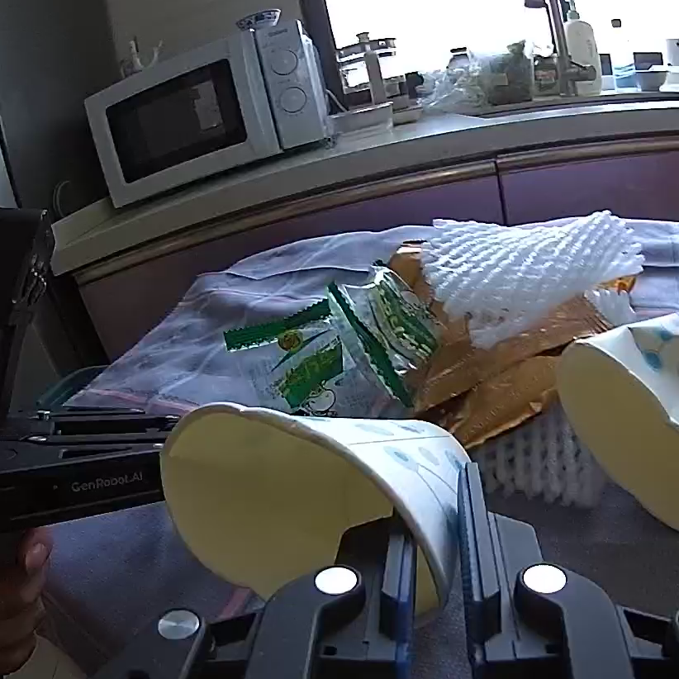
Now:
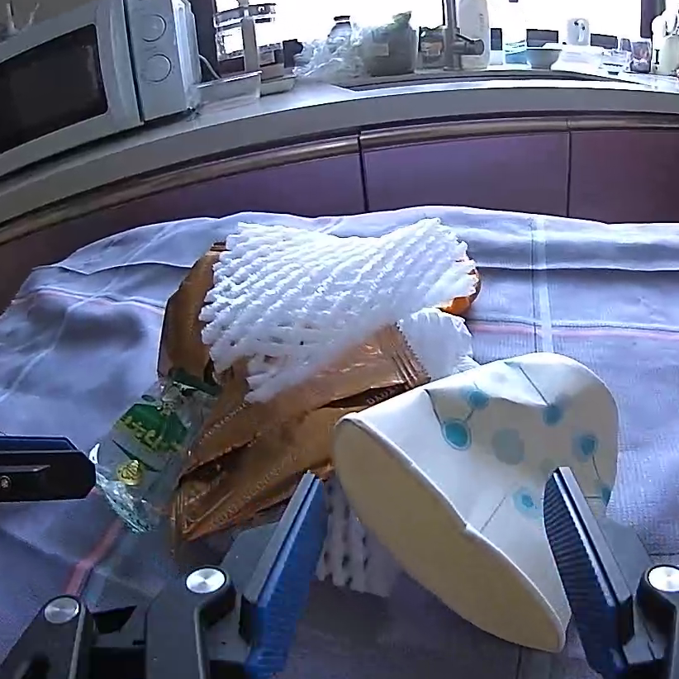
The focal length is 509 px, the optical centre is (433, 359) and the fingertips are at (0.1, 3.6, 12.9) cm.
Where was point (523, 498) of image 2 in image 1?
out of view
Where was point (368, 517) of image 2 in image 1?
[584, 432]
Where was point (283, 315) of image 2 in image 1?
[501, 279]
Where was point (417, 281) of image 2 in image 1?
[600, 257]
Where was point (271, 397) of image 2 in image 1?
[493, 345]
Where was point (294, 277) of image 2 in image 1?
[502, 253]
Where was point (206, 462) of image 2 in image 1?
[435, 406]
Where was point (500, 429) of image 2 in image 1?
out of view
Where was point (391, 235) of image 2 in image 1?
[573, 224]
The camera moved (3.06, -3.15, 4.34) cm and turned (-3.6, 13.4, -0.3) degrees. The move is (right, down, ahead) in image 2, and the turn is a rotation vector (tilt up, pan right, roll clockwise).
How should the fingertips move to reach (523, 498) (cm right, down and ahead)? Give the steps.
Match in image 1: out of view, so can't triangulate
Estimated depth ≈ 13.7 cm
Right of the camera ≈ 2.5 cm
Down from the camera ≈ 3.9 cm
From the fingertips = (right, down, depth) - fingertips = (2.5, 3.9, 13.7) - (0.1, 3.6, 12.9) = (2.4, 0.3, 0.8) cm
Between the fingers? maybe
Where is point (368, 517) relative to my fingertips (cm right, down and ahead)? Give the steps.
Match in image 1: (584, 432)
Lens distortion: small
Without the rotation = (584, 432) rotated by (3.6, -13.4, 0.3) degrees = (460, 398)
Parallax in y = 398 - 517 = -119 px
Pixels from centre = 398 - 359 = 39 px
Depth = (focal length × move down - pixels from centre × move ahead) / parallax = (509 × (-3.15) - 39 × 4.34) / (-119) = (-1603.35 - 169.26) / (-119) = -1772.61 / (-119) = 14.9 cm
Right of the camera ≈ -2.0 cm
Down from the camera ≈ 4.8 cm
From the fingertips = (right, down, depth) - fingertips = (-2.0, 4.8, 14.9) - (0.1, 3.6, 12.9) = (-2.1, 1.2, 2.0) cm
Between the fingers? no
